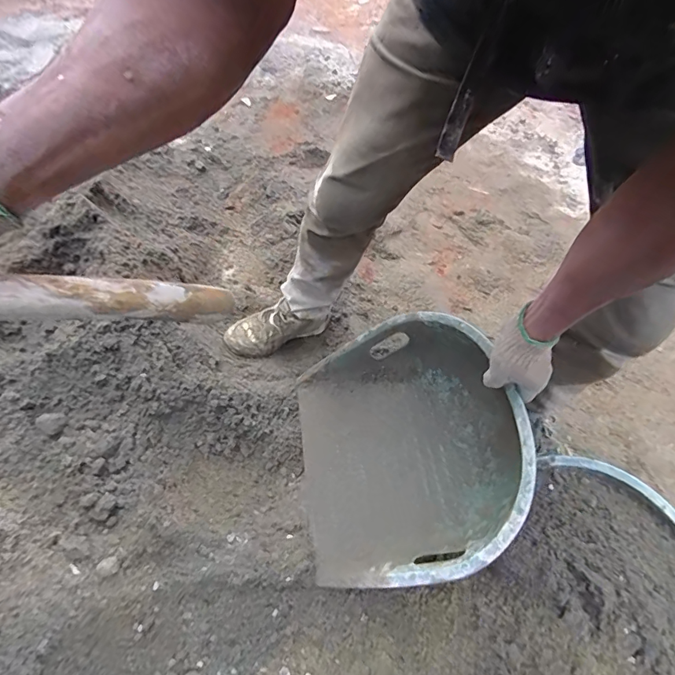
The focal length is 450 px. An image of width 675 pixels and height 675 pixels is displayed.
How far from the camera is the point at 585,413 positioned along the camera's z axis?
38.36 inches

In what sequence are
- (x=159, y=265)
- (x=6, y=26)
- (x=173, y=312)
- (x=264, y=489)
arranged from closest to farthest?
(x=173, y=312), (x=264, y=489), (x=159, y=265), (x=6, y=26)

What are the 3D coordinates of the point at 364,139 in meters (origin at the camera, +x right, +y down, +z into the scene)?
(0.035, -0.253, 0.569)

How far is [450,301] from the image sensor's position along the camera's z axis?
47.21 inches

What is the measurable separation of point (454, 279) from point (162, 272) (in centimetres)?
75.6

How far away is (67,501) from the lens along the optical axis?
2.296 feet

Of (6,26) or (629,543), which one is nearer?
(629,543)

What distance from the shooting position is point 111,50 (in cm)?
27.8

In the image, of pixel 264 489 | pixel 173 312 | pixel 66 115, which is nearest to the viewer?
pixel 66 115

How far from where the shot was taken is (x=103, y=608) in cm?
64.2

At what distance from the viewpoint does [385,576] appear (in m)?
0.675

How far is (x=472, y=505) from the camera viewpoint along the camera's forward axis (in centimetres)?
72.4

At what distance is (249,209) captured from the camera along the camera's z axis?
4.335ft

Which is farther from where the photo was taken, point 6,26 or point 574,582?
point 6,26

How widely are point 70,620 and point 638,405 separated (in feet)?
3.700

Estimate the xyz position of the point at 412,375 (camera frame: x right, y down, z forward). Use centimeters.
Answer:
(14.4, 7.3, 85.7)

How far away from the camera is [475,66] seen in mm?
463

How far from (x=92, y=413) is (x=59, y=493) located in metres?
0.133

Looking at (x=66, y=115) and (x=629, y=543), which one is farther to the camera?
(x=629, y=543)

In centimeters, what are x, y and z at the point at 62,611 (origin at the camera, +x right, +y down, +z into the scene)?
(-36.8, 36.6, 61.4)

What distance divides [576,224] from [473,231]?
354 mm

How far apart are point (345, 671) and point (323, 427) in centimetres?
38.0

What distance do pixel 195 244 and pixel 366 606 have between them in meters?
0.913
